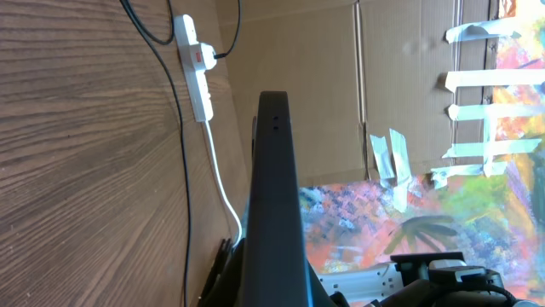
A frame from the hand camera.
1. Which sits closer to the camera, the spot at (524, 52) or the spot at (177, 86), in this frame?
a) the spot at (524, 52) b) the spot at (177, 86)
b
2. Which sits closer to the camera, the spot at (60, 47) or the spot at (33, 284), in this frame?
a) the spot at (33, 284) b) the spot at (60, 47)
a
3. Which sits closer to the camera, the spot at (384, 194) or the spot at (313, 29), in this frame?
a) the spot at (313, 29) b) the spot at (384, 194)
a
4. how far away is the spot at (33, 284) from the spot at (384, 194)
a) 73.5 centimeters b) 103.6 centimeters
b
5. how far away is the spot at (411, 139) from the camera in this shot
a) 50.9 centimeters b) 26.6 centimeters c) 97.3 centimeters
c
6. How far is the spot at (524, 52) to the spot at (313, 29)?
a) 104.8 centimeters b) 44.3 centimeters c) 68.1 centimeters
c
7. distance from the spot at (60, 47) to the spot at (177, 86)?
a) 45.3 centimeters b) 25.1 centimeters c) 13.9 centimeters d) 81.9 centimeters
b
